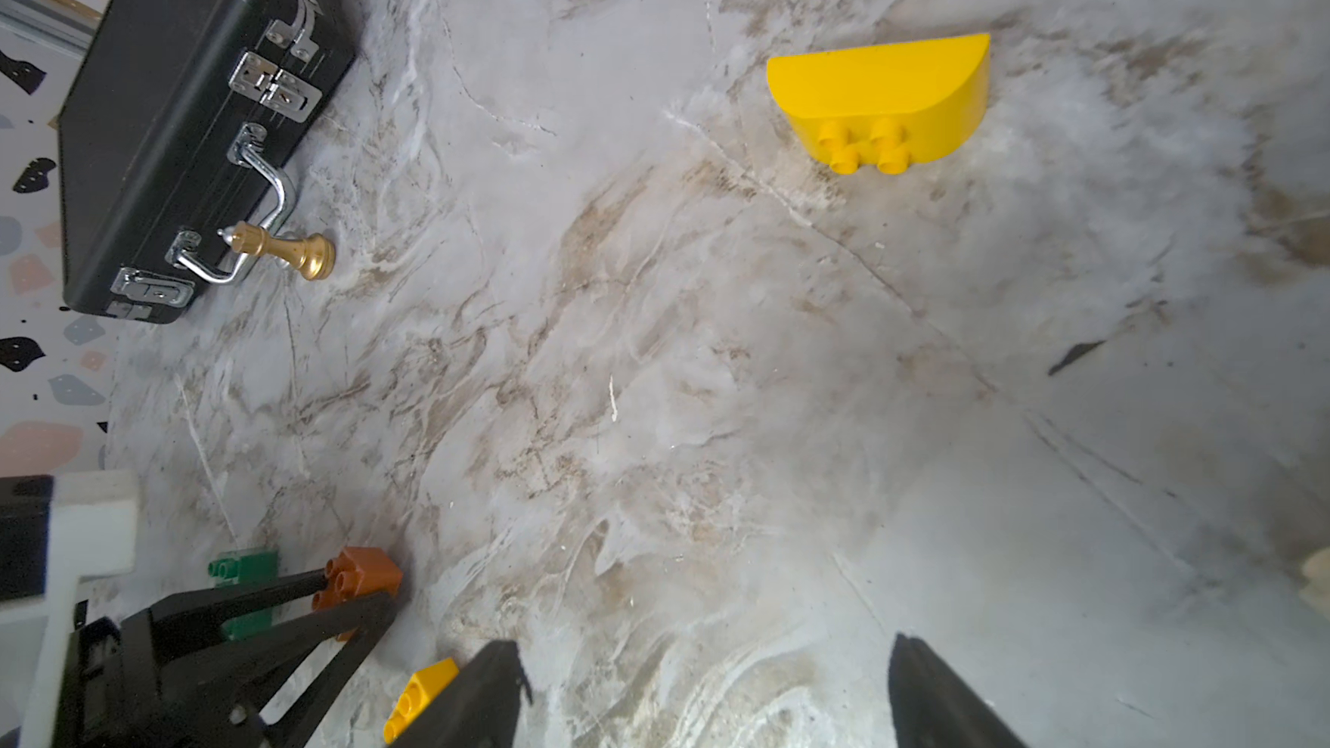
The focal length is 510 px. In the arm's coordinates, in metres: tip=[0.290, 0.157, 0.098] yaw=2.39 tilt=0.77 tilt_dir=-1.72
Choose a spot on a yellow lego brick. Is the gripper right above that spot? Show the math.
Yellow lego brick: pixel (887, 106)
Going straight down, the gripper lands at: (833, 577)
Offset right in the picture ≈ 0.028 m
Offset up in the picture ≈ 0.128 m
Picture right, in the arm's axes = (cos(yaw), sin(yaw)) = (cos(2.39), sin(2.39)) = (-0.731, 0.683)
Picture up, in the arm's axes = (-sin(yaw), cos(yaw)) = (-0.683, -0.731)
Move = offset right × picture right + offset up × picture up = 0.028 × (-0.731, 0.683) + 0.128 × (-0.683, -0.731) = (-0.108, -0.074) m
New position = tip + move = (0.290, 0.157) + (-0.108, -0.074) = (0.182, 0.083) m
Length of the move = √((-0.108)² + (-0.074)²) = 0.131 m
Lined up (within 0.02 m)? 0.131 ≥ 0.02, so no
